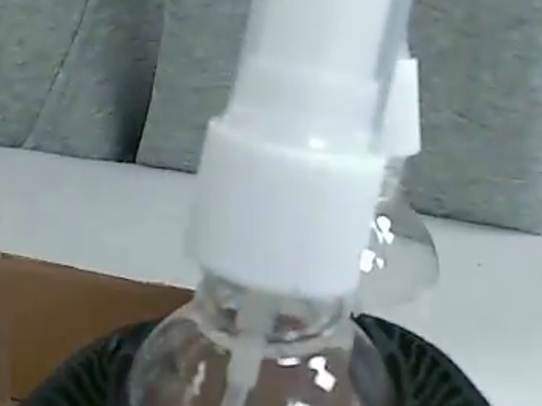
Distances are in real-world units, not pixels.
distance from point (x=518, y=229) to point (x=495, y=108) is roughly 77 mm
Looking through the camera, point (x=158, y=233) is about 340 mm away.
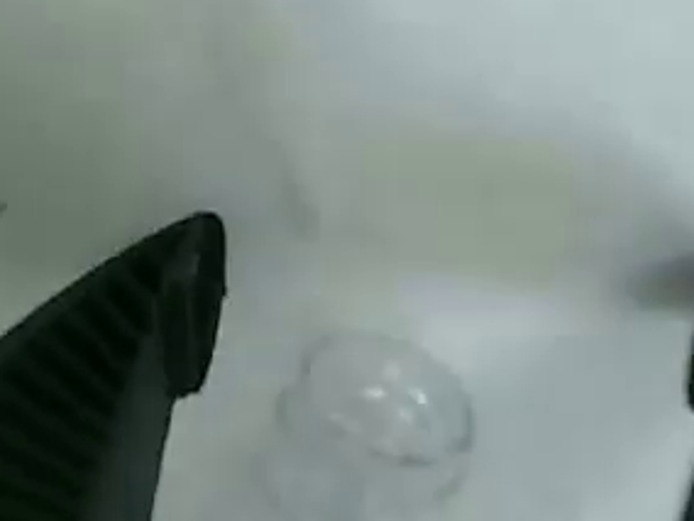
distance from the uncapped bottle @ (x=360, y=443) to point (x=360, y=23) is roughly 63 mm
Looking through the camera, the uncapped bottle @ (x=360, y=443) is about 163 mm away.
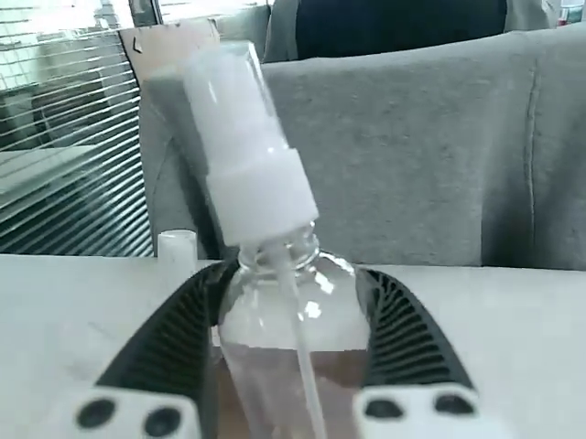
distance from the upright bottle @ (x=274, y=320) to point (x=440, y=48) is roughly 316 mm
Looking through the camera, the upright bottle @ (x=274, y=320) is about 109 mm away.
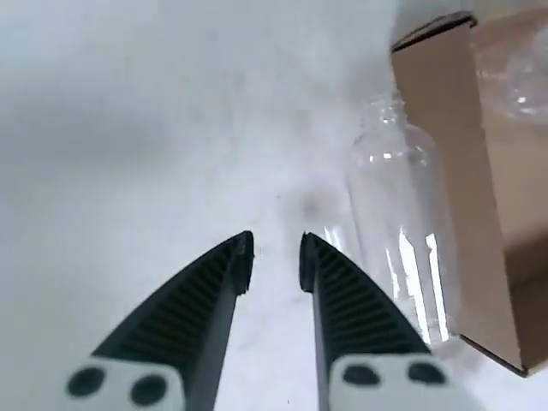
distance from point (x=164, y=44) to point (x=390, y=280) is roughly 160 mm
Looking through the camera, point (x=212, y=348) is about 95 mm away.
